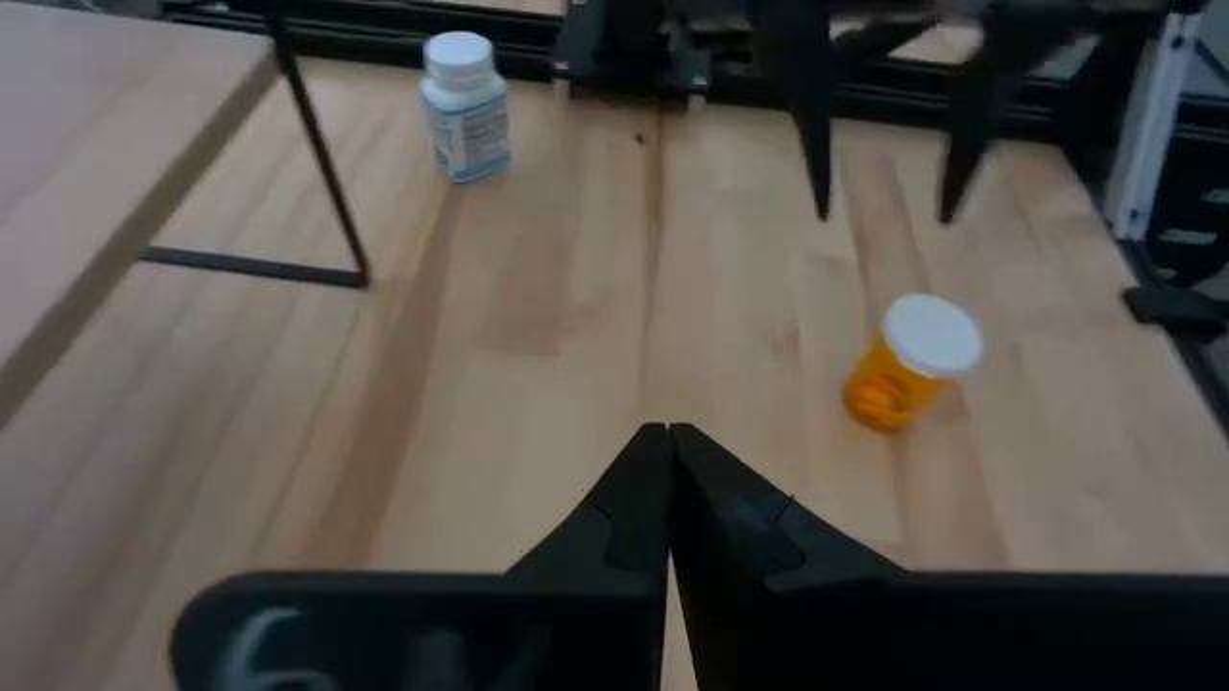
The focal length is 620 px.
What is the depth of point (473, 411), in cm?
32.0
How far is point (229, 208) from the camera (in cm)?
39.2
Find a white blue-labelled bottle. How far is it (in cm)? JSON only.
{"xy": [463, 83], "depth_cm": 37.2}
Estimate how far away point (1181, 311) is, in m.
0.390
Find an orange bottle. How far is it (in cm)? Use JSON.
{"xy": [928, 342], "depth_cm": 28.6}
